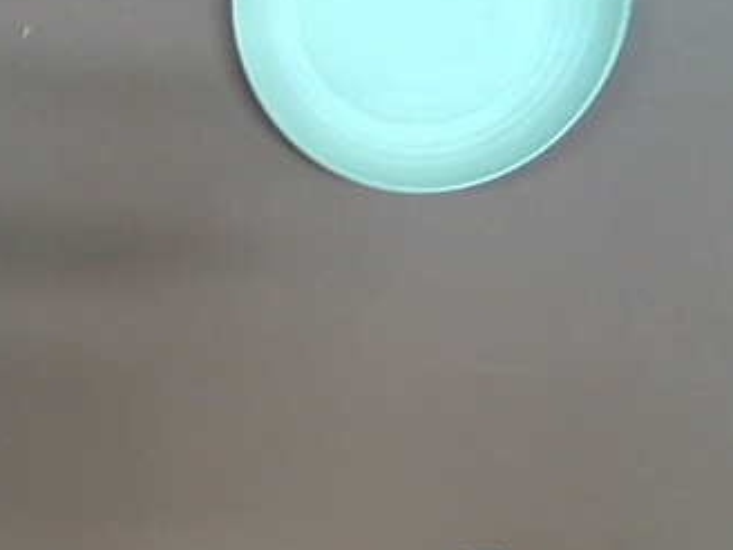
<question>What's the camera depth reading for the spot at pixel <718, 276> in mm?</question>
<answer>582 mm</answer>
<question>What depth does the camera see the spot at pixel <394, 423> at in mm?</question>
<answer>604 mm</answer>
<question>Is the camera more than 200 mm away from the spot at pixel <673, 7>?</question>
<answer>Yes</answer>
<question>Looking at this photo, what's the depth of the spot at pixel <363, 273> in mm?</question>
<answer>569 mm</answer>
